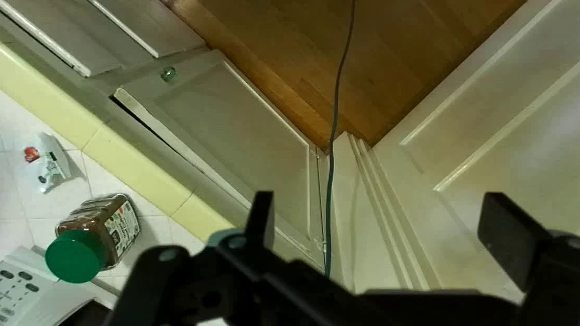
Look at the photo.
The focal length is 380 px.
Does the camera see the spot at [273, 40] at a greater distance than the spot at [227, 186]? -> yes
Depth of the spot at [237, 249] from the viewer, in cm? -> around 11.3 centimeters
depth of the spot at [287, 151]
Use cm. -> around 112.2 centimeters
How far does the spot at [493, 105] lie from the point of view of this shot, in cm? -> around 101.1 centimeters
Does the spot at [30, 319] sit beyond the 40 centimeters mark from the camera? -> yes
